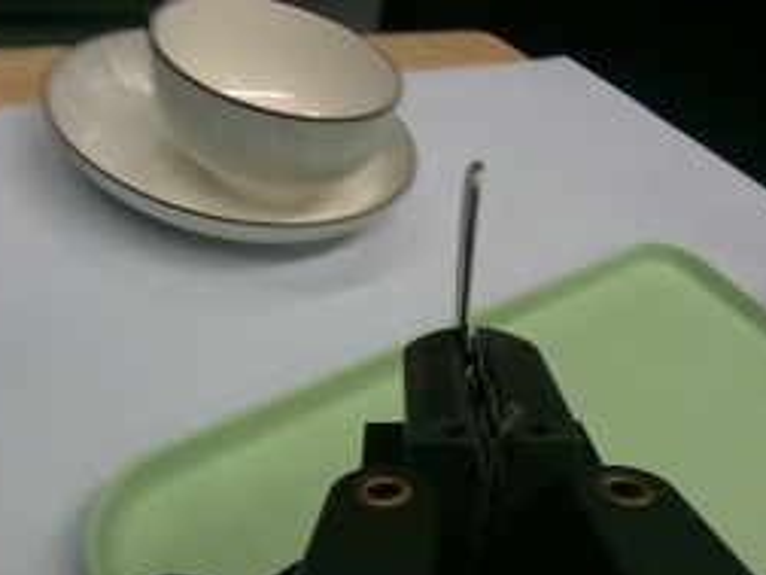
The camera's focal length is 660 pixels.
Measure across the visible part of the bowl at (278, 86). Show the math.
Physical size ≈ 10.5 cm
Edges: (159, 101), (396, 101)
Apparent size = 396 - 159 = 237 px
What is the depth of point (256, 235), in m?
0.287
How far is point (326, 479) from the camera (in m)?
0.237
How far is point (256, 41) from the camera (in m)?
0.334
